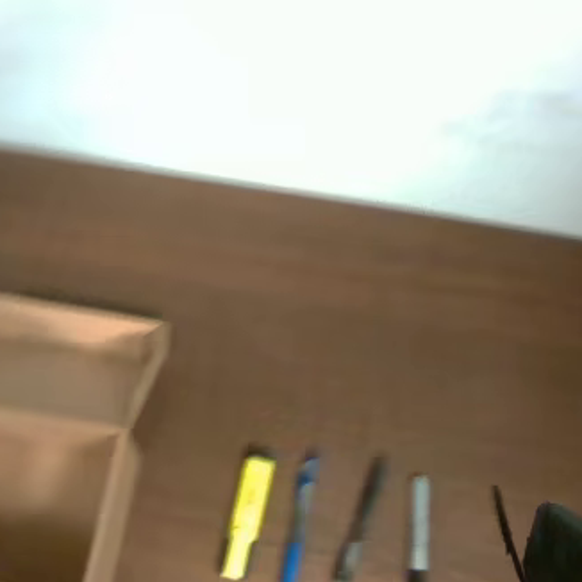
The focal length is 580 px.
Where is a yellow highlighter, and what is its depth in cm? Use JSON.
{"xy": [257, 470], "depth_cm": 55.3}
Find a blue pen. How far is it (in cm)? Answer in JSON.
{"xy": [306, 479], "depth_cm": 56.0}
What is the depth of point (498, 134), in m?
0.589
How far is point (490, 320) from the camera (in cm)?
65.3
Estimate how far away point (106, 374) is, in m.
0.559
